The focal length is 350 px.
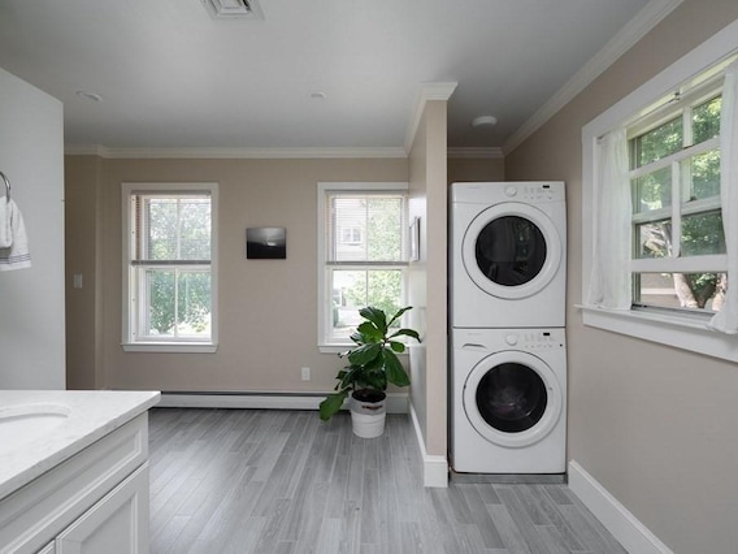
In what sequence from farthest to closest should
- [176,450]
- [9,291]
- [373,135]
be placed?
[373,135]
[176,450]
[9,291]

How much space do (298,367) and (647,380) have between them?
2622 millimetres

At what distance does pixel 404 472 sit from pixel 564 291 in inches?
61.6

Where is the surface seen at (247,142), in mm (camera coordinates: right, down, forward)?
(-1116, -1229, 3189)

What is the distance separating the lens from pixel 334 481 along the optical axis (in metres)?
2.24

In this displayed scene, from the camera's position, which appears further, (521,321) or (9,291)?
(521,321)

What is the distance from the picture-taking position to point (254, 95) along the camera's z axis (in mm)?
2361

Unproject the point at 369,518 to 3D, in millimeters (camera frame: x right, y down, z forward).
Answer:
(-1, 1303, 1918)

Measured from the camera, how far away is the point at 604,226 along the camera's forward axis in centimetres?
196

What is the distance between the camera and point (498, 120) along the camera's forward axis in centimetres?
284

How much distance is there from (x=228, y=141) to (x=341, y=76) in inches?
58.7

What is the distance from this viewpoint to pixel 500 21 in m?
1.71

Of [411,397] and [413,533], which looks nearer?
[413,533]

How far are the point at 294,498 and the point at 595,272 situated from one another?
2.14 meters

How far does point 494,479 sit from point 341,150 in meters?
2.91

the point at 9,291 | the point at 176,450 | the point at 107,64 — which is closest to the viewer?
the point at 9,291

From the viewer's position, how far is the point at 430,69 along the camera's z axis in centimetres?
210

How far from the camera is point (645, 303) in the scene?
6.06ft

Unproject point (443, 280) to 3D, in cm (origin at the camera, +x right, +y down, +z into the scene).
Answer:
(47, 2, 226)

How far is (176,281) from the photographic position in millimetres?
3422

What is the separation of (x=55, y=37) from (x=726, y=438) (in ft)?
11.2

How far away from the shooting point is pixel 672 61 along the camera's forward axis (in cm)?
156

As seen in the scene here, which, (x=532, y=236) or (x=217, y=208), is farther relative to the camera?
(x=217, y=208)
